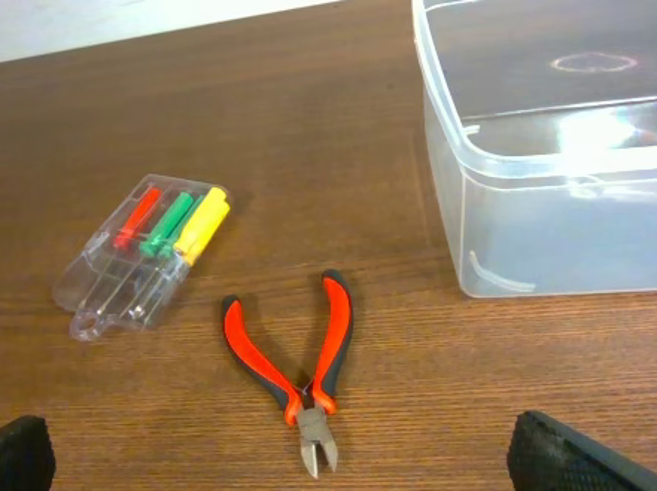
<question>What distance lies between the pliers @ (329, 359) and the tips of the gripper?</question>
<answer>14.1cm</answer>
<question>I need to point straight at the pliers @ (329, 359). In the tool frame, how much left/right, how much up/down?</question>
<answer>right by 2.3cm and down by 7.0cm</answer>
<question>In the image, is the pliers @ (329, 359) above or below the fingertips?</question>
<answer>above</answer>
